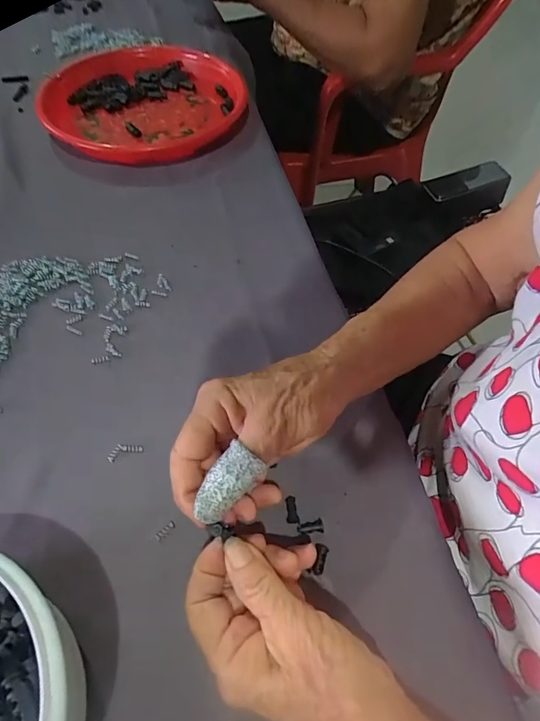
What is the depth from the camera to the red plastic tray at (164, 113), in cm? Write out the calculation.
Edges: (36, 105), (249, 105)
Actual span across the line of sight ≈ 27.0 cm
Apparent span = 249 − 36 = 213 px
Focal length ≈ 440 px
Depth = focal length × actual span ÷ apparent span = 440 × 27.0 ÷ 213 = 55.8 cm
